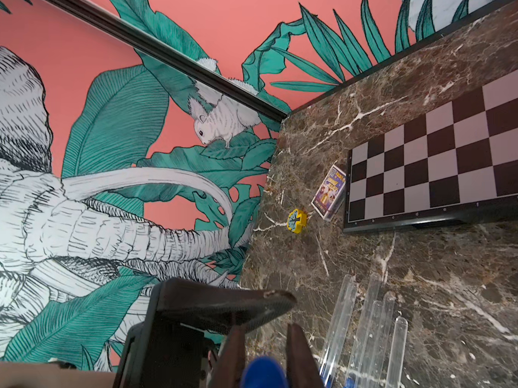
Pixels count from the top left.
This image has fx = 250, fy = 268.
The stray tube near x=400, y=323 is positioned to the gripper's right.
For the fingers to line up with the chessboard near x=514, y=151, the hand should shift 245 mm right.
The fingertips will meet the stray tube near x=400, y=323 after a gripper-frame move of 171 mm right, 194 mm down and 153 mm forward.
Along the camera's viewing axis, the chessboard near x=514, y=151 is 249 mm out.
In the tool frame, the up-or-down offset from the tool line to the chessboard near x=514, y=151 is 7 mm up.
